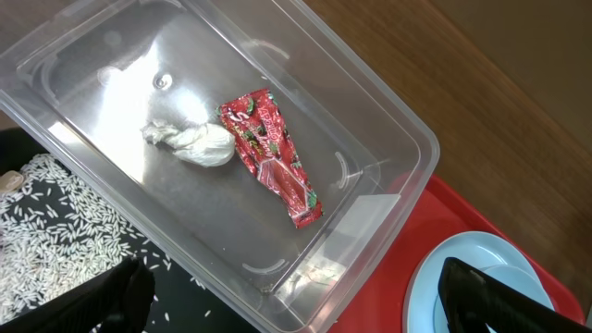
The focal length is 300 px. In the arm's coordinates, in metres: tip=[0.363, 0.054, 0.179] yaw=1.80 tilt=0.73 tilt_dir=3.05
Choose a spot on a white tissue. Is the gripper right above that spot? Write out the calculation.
White tissue: at (202, 143)
Where the gripper would land: (238, 250)
Gap right in the image ~ -0.038 m
Gap up in the image ~ 0.085 m
Image right, in the arm's axes = (cos(yaw), sin(yaw)) = (cos(1.80), sin(1.80)) = (-0.227, 0.974)
Image up, in the arm's axes = (-sin(yaw), cos(yaw)) = (-0.974, -0.227)
Move = gap right * image right + gap up * image up = -0.038 * (-0.227, 0.974) + 0.085 * (-0.974, -0.227) = (-0.074, -0.056) m
New position = tip + move = (0.363, 0.054) + (-0.074, -0.056) = (0.289, -0.002) m
Distance to move = sqrt((-0.074)**2 + (-0.056)**2) = 0.093 m
Lined up (within 0.02 m)? 0.093 >= 0.02, so no
